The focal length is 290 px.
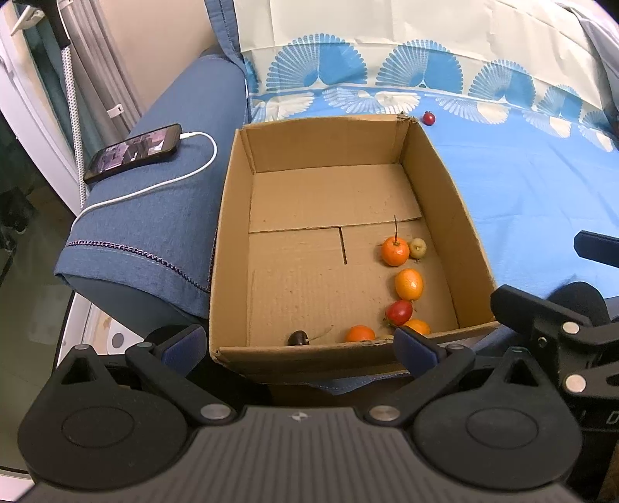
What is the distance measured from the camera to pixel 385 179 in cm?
46.9

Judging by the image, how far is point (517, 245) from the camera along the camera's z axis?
15.76 inches

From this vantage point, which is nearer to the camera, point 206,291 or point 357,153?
point 206,291

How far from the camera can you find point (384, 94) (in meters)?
0.670

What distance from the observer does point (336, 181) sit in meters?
0.479

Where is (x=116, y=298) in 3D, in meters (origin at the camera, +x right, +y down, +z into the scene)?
(-0.222, 0.046, 0.290)

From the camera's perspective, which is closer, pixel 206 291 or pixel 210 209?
pixel 206 291

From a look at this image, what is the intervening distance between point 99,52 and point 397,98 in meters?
0.951

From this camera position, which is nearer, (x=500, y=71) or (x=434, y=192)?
(x=434, y=192)

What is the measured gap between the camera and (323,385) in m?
0.329

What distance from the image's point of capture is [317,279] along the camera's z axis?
0.380 meters

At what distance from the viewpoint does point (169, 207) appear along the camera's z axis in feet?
1.069

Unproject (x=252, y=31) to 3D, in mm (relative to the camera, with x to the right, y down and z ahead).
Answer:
(-130, -589, 562)

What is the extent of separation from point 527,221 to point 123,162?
2.287ft

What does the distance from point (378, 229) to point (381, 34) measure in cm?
57.3

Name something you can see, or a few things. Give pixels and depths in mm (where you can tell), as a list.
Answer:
- phone [134,152]: 348 mm
- red fruit [399,312]: 316 mm
- pale green fruit [418,248]: 367 mm
- open cardboard box [232,217]: 357 mm
- white cable [161,183]
- dark cherry [298,337]: 320 mm

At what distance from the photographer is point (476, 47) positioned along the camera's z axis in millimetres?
543

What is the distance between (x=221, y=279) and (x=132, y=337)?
2.575 feet
